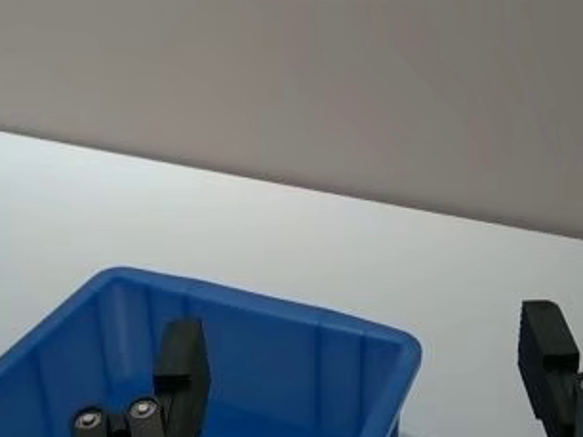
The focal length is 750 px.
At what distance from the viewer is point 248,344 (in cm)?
39.4

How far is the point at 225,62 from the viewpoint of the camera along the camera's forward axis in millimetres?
633

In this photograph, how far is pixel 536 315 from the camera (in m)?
0.160

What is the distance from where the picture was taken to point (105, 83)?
2.283 feet

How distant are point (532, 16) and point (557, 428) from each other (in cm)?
42.9

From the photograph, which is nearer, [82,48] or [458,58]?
[458,58]

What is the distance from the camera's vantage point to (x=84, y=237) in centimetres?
58.3

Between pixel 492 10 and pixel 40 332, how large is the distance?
1.201ft

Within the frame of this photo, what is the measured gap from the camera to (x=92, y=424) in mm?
146

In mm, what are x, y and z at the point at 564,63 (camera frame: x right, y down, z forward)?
(197, -111, 519)

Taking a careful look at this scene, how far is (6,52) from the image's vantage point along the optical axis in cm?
72.7

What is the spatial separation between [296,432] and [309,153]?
29.3 centimetres

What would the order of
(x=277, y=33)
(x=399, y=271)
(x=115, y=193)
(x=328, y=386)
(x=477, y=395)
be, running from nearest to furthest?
1. (x=328, y=386)
2. (x=477, y=395)
3. (x=399, y=271)
4. (x=277, y=33)
5. (x=115, y=193)

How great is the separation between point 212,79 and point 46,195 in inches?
6.66

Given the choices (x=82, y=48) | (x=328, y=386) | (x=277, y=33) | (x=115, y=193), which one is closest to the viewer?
(x=328, y=386)

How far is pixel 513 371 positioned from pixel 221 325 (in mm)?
175

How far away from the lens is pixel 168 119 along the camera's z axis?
0.686m

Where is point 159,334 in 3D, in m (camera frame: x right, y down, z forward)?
(-0.070, 0.062, 0.417)

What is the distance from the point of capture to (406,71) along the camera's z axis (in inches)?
22.54

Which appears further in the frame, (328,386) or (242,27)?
(242,27)

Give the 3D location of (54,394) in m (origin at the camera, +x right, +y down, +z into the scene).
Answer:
(-0.114, 0.084, 0.382)

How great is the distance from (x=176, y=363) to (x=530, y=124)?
1.497 feet

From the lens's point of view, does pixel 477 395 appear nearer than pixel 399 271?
Yes
